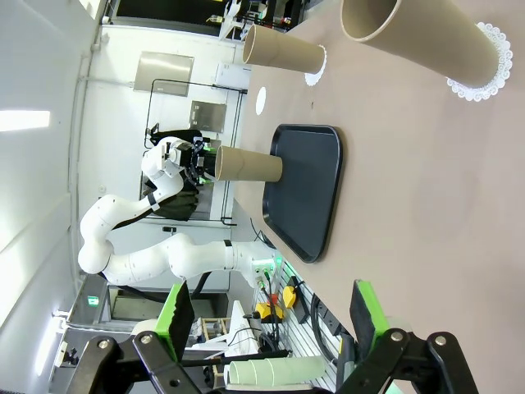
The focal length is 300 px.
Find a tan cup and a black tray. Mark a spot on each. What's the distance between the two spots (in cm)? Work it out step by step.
Tan cup: at (235, 164), depth ≈ 68.1 cm
Black tray: at (298, 203), depth ≈ 64.7 cm
Offset in the image plane ≈ 16.6 cm
Depth offset = 68.1 - 64.7 = 3.4 cm
Distance = √(offset in the image plane² + depth offset²) = √(16.6² + 3.4²) = 16.9 cm
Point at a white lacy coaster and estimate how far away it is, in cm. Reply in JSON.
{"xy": [469, 93], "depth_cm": 25.2}
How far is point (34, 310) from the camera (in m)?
2.44
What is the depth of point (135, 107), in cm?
383.4
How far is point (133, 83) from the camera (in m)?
3.72
